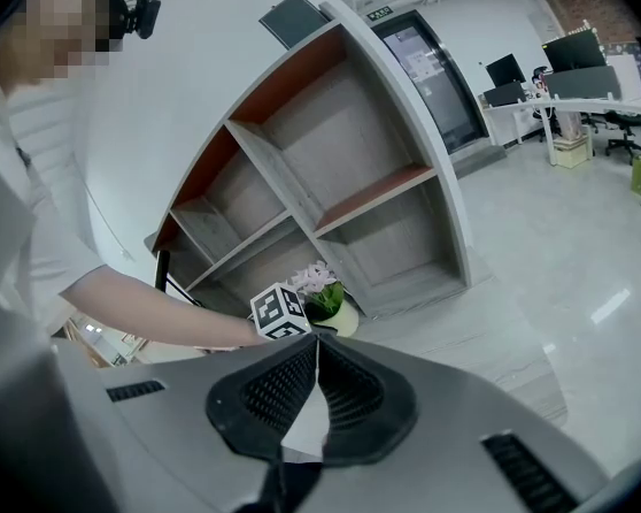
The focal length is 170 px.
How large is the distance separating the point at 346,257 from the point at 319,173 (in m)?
0.22

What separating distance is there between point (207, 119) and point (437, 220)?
67.9 cm

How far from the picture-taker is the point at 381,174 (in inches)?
14.28

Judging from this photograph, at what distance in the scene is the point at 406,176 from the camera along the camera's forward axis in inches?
10.77

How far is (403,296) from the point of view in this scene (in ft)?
1.41

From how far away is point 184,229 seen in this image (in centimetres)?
40.8

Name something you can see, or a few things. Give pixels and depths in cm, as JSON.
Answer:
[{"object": "flowers", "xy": [319, 286], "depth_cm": 39.4}]

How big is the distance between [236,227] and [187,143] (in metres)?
0.32

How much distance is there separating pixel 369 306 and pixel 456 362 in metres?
0.24

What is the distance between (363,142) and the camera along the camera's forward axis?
332 millimetres

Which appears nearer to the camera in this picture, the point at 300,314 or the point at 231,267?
the point at 300,314

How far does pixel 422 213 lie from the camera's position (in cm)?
39.0

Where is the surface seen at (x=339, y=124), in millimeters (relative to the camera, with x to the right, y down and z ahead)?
(41, -287, 321)

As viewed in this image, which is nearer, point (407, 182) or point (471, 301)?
point (407, 182)

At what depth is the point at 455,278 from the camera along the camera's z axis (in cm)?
36.2

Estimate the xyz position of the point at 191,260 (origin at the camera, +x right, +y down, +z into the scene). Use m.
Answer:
(-0.564, 0.021, 0.658)

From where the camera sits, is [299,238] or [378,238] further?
[299,238]

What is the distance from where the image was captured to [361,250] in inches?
19.10
